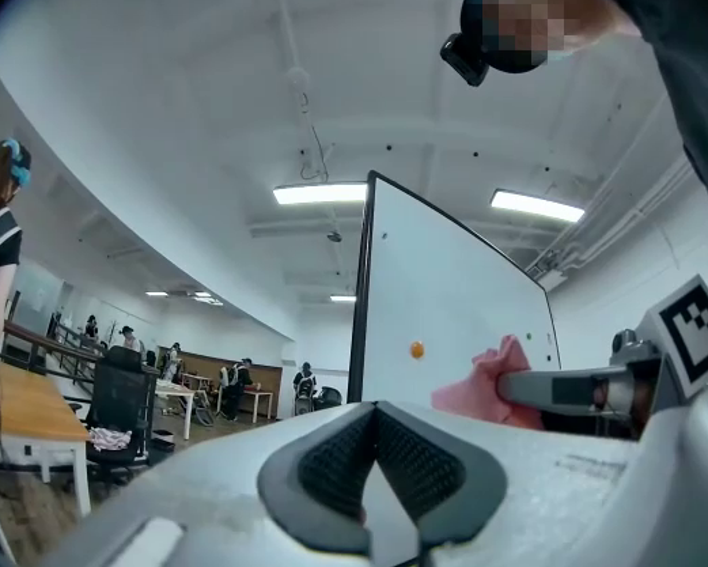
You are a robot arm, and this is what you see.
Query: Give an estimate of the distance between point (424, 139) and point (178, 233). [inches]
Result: 116.2
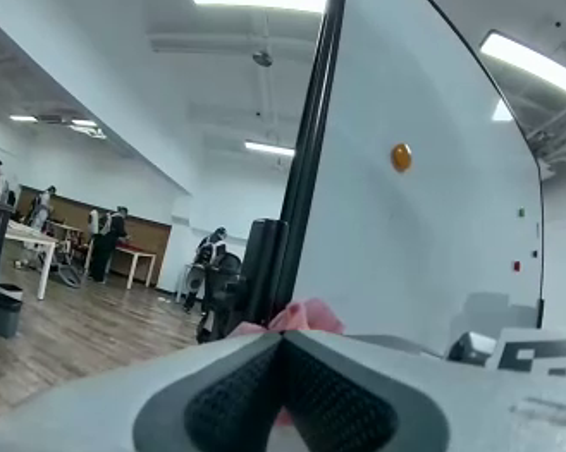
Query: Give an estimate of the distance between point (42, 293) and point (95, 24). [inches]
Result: 117.6
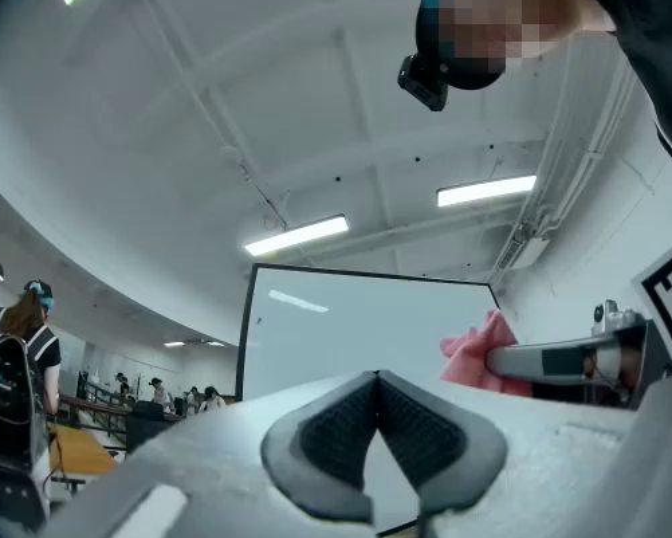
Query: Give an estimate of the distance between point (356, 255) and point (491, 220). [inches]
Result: 90.2
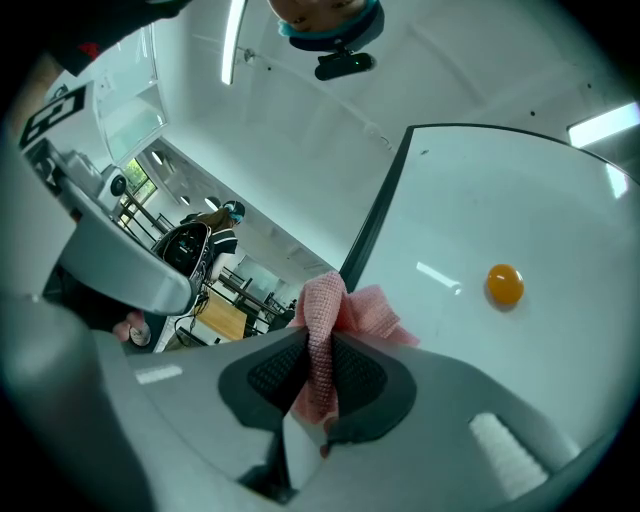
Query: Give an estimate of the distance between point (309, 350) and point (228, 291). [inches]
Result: 322.7
